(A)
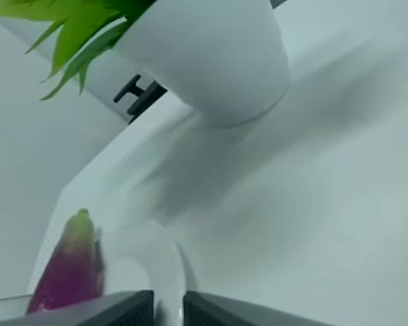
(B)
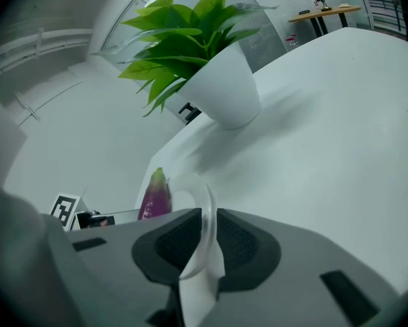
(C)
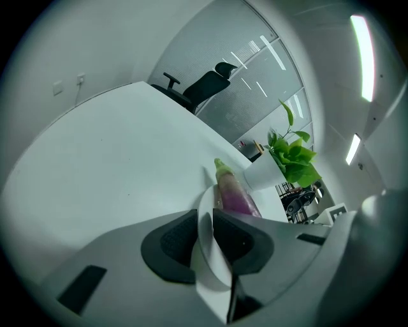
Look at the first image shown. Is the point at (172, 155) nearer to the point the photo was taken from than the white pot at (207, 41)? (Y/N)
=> N
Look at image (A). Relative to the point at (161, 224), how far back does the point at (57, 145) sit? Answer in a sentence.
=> Along the optical axis, the point at (57, 145) is offset behind the point at (161, 224) by 1.293 m.
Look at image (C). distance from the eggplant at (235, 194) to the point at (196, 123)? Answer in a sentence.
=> The eggplant at (235, 194) and the point at (196, 123) sit about 0.210 m from each other.
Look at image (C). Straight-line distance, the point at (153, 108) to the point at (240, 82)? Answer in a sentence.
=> The vector from the point at (153, 108) to the point at (240, 82) has a length of 1.874 m.
